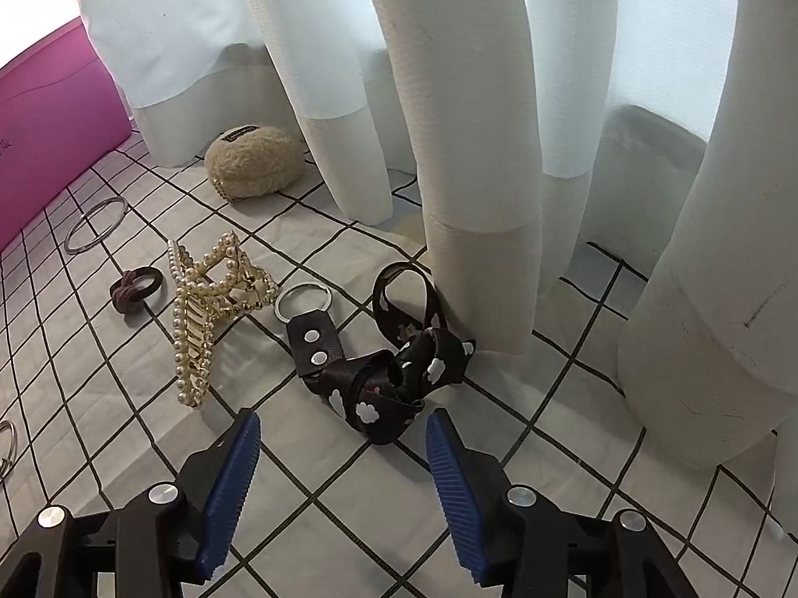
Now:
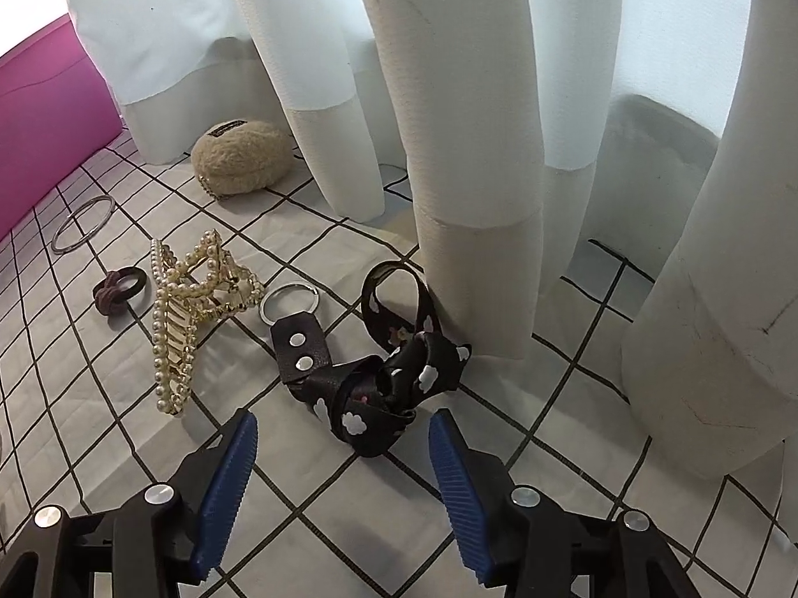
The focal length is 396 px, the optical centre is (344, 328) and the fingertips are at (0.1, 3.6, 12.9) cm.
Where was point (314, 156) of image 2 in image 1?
[325, 162]
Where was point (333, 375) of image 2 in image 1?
[347, 368]
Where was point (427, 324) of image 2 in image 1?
[434, 321]
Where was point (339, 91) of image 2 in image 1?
[350, 100]
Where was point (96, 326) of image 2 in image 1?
[112, 324]
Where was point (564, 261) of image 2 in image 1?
[563, 263]
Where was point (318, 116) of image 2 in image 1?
[330, 124]
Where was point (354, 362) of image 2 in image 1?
[366, 356]
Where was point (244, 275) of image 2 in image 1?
[259, 275]
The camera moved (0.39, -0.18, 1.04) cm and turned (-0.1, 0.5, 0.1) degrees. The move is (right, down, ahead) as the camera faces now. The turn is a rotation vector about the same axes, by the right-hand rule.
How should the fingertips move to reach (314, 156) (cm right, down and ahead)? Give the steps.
Match in image 1: (325, 162)
Lens distortion: small
Corrected for the turn = (325, 162) rotated by (0.1, -0.5, -0.1) degrees = (321, 161)
Disparity in x = 321 - 314 = 7 px, too small to triangulate
Depth by eye ≈ 19.1 cm
Right of the camera ≈ -1.6 cm
Down from the camera ≈ -9.0 cm
From the fingertips = (right, down, depth) - fingertips = (-1.6, -9.0, 19.1) - (0.1, 3.6, 12.9) = (-1.7, -12.6, 6.2) cm
Between the fingers? no
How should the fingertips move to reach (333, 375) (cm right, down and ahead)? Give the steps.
Match in image 1: (347, 368)
Lens distortion: small
Corrected for the turn = (347, 368) rotated by (0.1, -0.5, -0.1) degrees = (344, 367)
Disparity in x = 344 - 333 = 11 px
Pixels from centre = 344 - 344 = 0 px
Depth = (focal length × move right - pixels from centre × move ahead) / disparity = (396 × 0.39 - 0 × 1.04) / 11 = (154.44 - 0) / 11 = 154.44 / 11 = 14.0 cm
Right of the camera = (x - centre x) × depth / focal length = (333 - 344) × 14.0 / 396 = -0.4 cm
Down from the camera = (y - centre y) × depth / focal length = (375 - 328) × 14.0 / 396 = 1.7 cm
From the fingertips = (right, down, depth) - fingertips = (-0.4, 1.7, 14.0) - (0.1, 3.6, 12.9) = (-0.5, -1.9, 1.1) cm
Between the fingers? no
